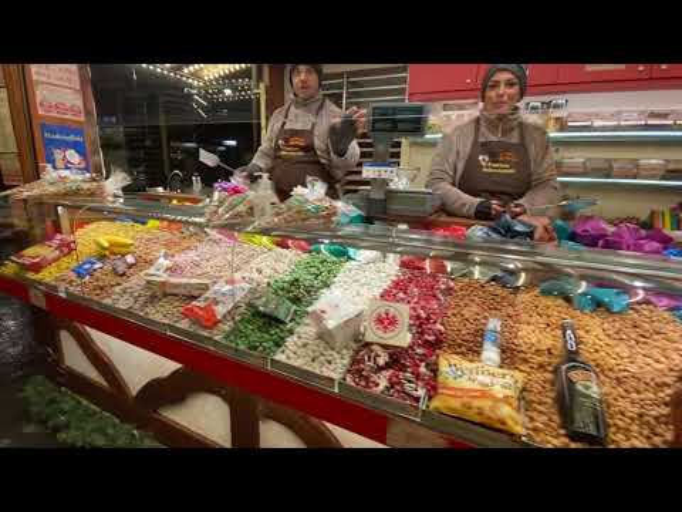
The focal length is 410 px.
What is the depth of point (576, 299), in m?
1.569
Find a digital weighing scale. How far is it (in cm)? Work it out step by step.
Position in the image: (385, 171)
Endpoints: (394, 104), (394, 214)
Size in pixels = 214 - 104 = 110 px
Real size: about 51.0 cm
Depth = focal length * real size / size in pixels = 410 * 51.0 / 110 = 190.1 cm
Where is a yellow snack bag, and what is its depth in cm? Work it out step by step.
Position in the image: (479, 393)
Endpoints: (438, 376), (520, 411)
Size in pixels = sqrt((520 - 438)^2 + (411 - 376)^2) = 89 px
Real size: about 27.0 cm
Depth = focal length * real size / size in pixels = 410 * 27.0 / 89 = 124.4 cm
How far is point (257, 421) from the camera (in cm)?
174.5
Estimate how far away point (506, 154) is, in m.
2.449
